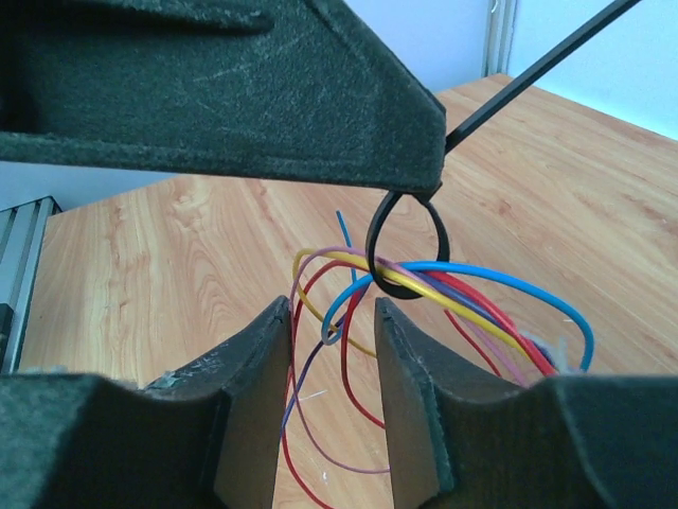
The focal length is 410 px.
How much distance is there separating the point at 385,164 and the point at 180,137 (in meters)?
0.033

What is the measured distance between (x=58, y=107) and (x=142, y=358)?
31.2cm

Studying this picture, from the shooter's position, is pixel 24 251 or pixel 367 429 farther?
pixel 24 251

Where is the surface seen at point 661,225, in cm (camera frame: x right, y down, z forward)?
(29.6, -2.4, 37.1)

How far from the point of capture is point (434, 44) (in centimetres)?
64.6

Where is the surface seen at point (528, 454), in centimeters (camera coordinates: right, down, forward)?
(1.8, 1.9, 3.9)

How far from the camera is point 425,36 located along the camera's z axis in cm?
63.3

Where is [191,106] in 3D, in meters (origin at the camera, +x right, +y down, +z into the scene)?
(-0.023, -0.023, 0.064)

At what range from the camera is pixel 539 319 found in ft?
1.024

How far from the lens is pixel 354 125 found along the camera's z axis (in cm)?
6.6

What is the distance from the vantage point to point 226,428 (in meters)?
0.062

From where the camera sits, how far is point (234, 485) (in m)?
0.070

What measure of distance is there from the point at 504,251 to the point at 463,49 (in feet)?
1.486

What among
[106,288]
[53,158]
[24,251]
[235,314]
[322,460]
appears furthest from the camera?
[24,251]

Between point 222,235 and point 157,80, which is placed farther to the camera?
point 222,235

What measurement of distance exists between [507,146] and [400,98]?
1.619 ft

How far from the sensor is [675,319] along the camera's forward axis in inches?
11.72

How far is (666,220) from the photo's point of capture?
1.232ft

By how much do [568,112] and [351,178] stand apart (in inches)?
23.55

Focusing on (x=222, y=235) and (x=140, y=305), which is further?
(x=222, y=235)

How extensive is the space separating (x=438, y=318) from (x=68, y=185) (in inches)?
20.77

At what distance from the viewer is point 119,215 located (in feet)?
1.637

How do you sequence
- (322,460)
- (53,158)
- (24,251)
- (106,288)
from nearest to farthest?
(53,158), (322,460), (106,288), (24,251)
